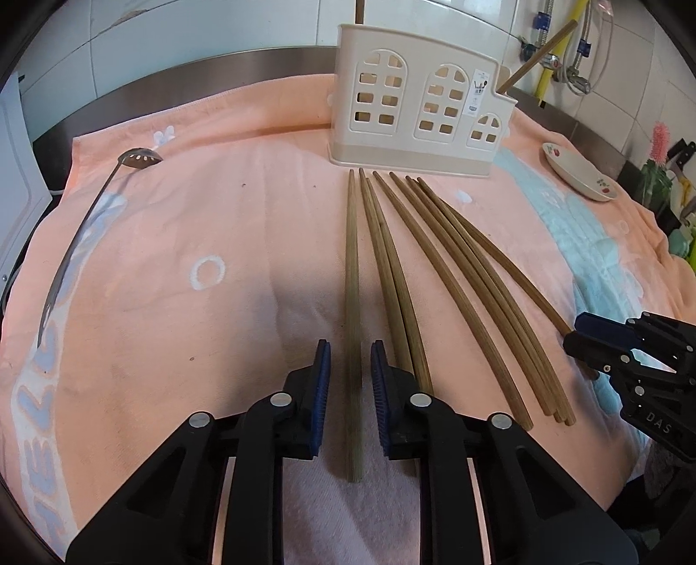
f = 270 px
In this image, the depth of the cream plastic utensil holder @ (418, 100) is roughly 7.6 inches.
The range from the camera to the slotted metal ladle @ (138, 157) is 7.7 inches.
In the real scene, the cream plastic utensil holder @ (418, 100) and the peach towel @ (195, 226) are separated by 8.5 inches, point to point.
